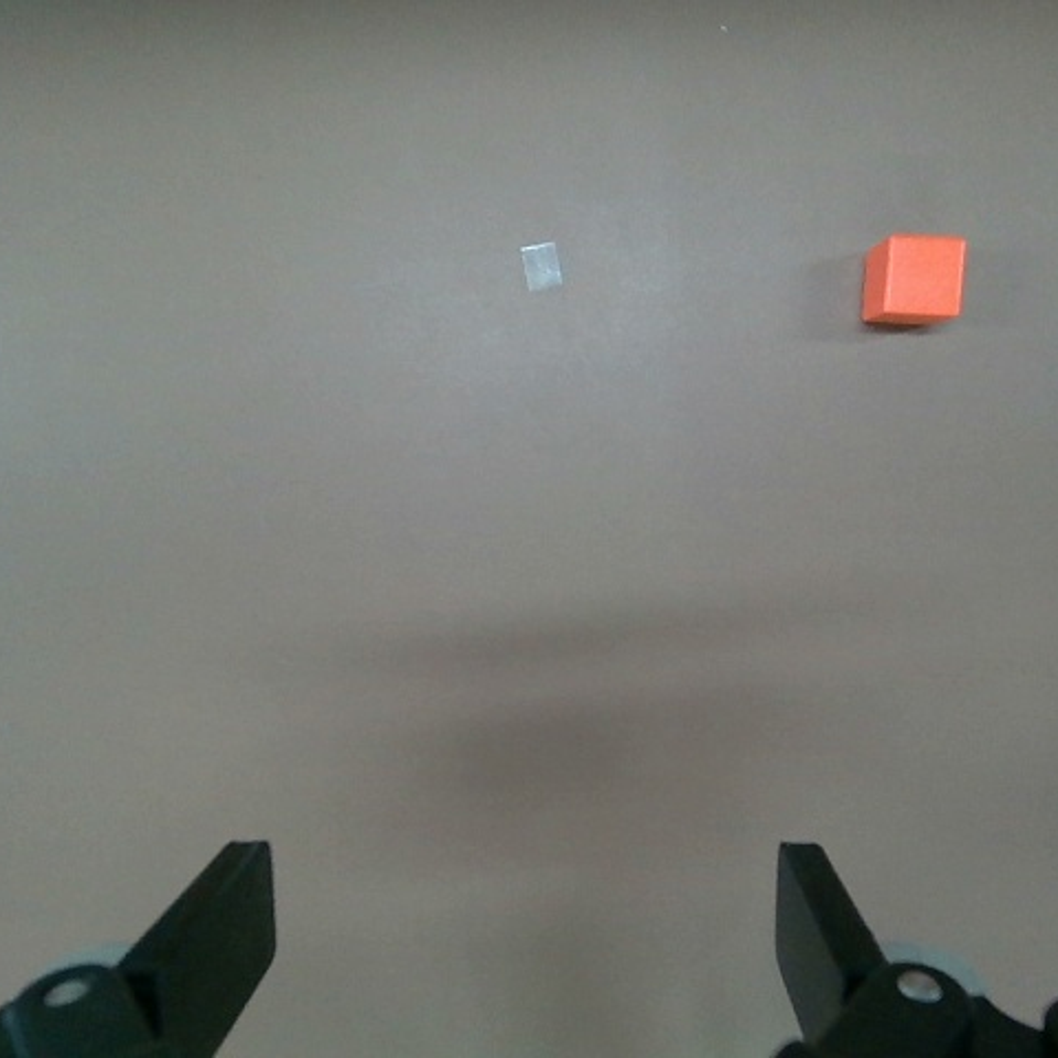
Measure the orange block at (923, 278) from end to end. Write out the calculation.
Actual size ≈ 5.9 cm
Endpoints: (865, 278), (962, 278)
Size in pixels = 962 - 865 = 97 px
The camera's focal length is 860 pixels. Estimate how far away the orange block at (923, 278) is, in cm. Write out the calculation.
Depth = focal length * actual size / size in pixels = 860 * 5.9 / 97 = 52.3 cm
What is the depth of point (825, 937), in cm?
12.0
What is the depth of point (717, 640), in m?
0.62
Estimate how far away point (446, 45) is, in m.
0.56
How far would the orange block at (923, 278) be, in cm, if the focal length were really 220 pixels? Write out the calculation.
Depth = focal length * actual size / size in pixels = 220 * 5.9 / 97 = 13.4 cm
